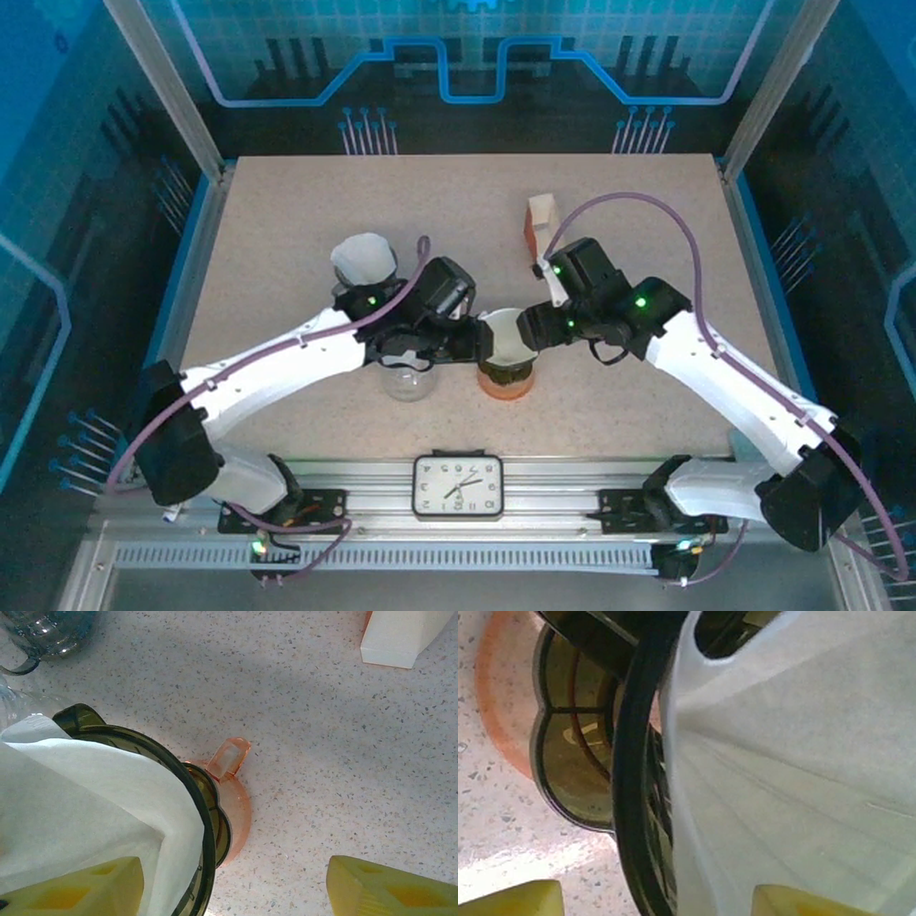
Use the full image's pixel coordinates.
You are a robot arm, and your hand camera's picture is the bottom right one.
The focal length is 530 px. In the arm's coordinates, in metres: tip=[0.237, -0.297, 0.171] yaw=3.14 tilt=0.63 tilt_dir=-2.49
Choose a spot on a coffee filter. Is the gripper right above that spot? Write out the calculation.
Coffee filter: pixel (854, 730)
Going straight down, the gripper lands at: (656, 911)
Gap right in the picture ≈ 0.063 m
Gap up in the picture ≈ 0.027 m
Picture right, in the arm's axes = (cos(yaw), sin(yaw)) = (cos(3.14), sin(3.14)) = (-1.000, 0.002)
Picture up, in the arm's axes = (-sin(yaw), cos(yaw)) = (-0.002, -1.000)
Move = gap right × picture right + gap up × picture up = 0.063 × (-1.000, 0.002) + 0.027 × (-0.002, -1.000) = (-0.063, -0.027) m
New position = tip + move = (0.237, -0.297) + (-0.063, -0.027) = (0.174, -0.324) m
Distance to move = √((-0.063)² + (-0.027)²) = 0.069 m
Lined up (within 0.02 m)? 0.069 ≥ 0.02, so no
